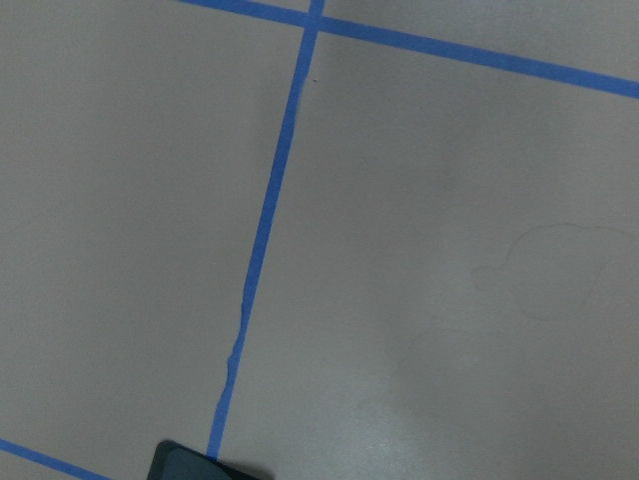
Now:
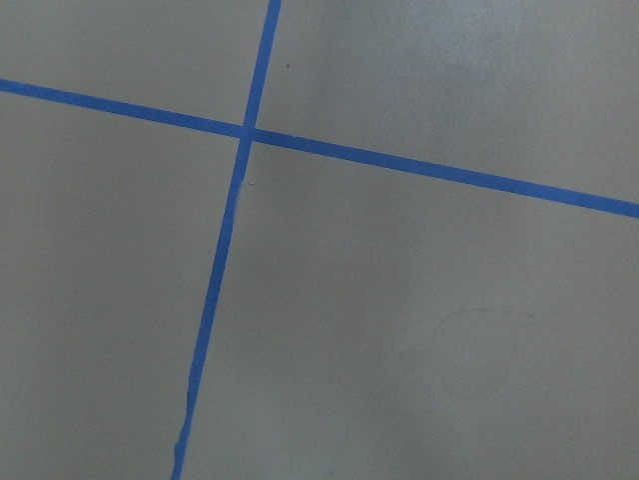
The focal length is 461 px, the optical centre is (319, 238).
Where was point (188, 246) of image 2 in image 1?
[244, 150]
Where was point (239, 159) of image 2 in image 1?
[302, 52]
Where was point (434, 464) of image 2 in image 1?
[502, 386]
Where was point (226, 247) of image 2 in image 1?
[285, 151]
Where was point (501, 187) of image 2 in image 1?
[601, 86]
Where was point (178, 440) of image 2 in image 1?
[231, 353]
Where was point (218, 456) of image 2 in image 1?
[272, 371]
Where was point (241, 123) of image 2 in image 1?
[306, 10]
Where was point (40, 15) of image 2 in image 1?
out of view
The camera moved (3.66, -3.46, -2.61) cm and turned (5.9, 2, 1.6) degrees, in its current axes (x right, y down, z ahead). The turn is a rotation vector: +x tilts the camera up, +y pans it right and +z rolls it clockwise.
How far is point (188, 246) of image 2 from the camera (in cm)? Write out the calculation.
Match in image 1: (244, 150)
Lens distortion: small
With the camera's turn undone = (244, 150) rotated by (-5.9, -2, -1.6) degrees = (227, 200)
Shift in y = 200 - 246 = -46 px
Pixels from centre = 200 - 238 = -38 px
Depth = (focal length * move down - pixels from centre * move ahead) / shift = (461 * (-3.46) - (-38) * (-2.61)) / (-46) = (-1595.06 - 99.18) / (-46) = -1694.24 / (-46) = 36.8 cm
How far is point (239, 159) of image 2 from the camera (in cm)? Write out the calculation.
Match in image 1: (302, 52)
Lens distortion: small
With the camera's turn undone = (302, 52) rotated by (-5.9, -2, -1.6) degrees = (282, 106)
Shift in y = 106 - 159 = -53 px
Pixels from centre = 106 - 238 = -132 px
Depth = (focal length * move down - pixels from centre * move ahead) / shift = (461 * (-3.46) - (-132) * (-2.61)) / (-53) = (-1595.06 - 344.52) / (-53) = -1939.58 / (-53) = 36.6 cm
